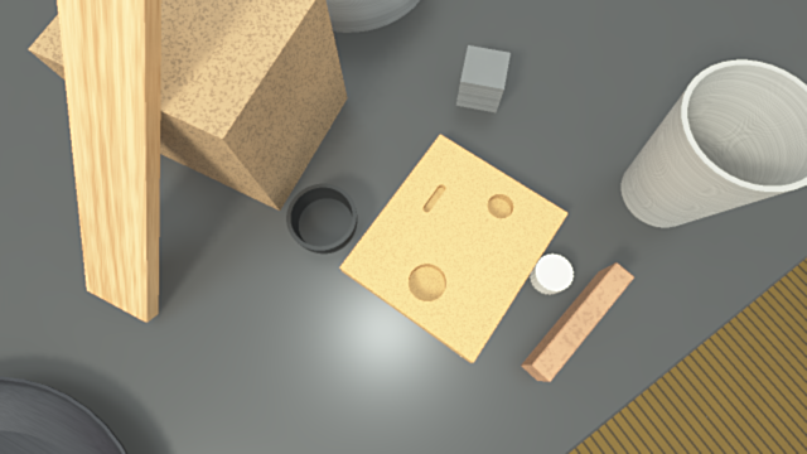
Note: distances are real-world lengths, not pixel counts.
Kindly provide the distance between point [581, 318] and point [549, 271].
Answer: approximately 0.037 metres
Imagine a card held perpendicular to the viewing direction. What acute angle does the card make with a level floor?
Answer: approximately 17 degrees
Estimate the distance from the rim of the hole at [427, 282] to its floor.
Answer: approximately 0.010 metres
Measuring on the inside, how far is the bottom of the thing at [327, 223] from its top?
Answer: approximately 0.017 metres
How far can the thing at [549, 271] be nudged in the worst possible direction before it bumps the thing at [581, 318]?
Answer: approximately 0.011 metres
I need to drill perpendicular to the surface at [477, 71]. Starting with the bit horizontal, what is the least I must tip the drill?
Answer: approximately 90 degrees
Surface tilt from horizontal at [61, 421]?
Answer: approximately 18 degrees
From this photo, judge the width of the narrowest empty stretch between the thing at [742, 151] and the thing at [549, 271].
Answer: approximately 0.064 metres
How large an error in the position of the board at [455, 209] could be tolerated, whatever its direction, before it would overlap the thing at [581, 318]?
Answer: approximately 0.027 metres
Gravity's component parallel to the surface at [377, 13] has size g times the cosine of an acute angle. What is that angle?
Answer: approximately 6 degrees
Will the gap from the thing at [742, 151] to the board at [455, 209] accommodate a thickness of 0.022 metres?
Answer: yes
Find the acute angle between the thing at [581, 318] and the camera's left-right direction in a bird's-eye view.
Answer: approximately 47 degrees
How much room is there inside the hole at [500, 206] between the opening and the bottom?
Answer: approximately 0.009 metres
